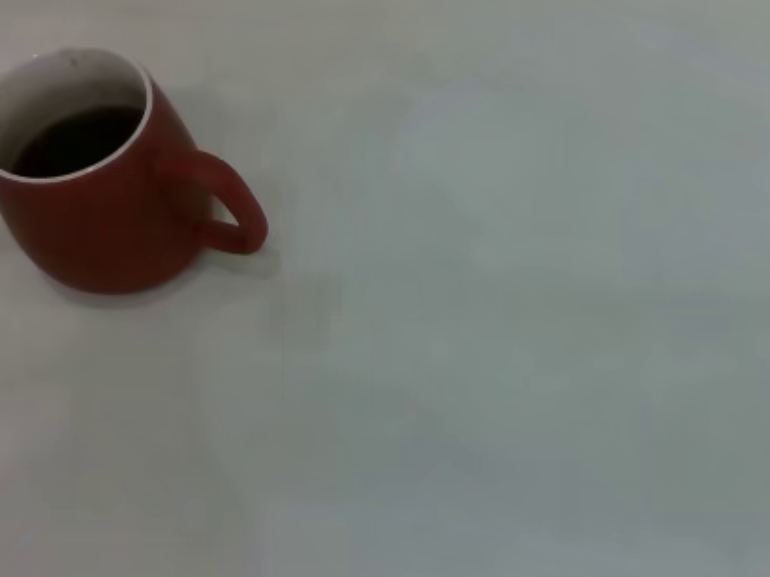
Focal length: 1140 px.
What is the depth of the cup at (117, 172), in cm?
55.6
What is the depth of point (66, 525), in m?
0.52
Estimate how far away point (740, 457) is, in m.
0.53
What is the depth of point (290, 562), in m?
0.51
